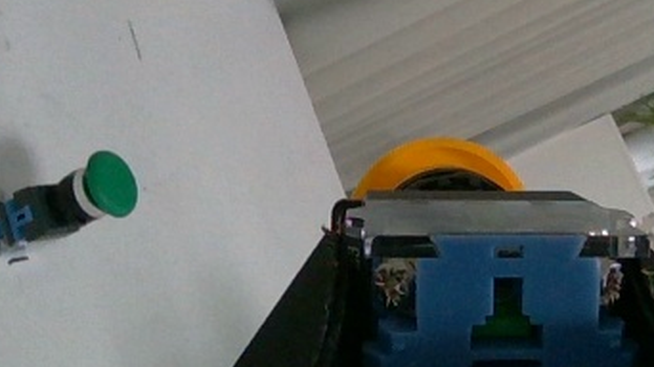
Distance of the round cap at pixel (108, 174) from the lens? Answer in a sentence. From where the picture was taken, the round cap at pixel (108, 174) is about 16.1 in away.
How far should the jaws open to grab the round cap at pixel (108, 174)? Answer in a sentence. Side to side, the width of the round cap at pixel (108, 174) is about 1.4 in.
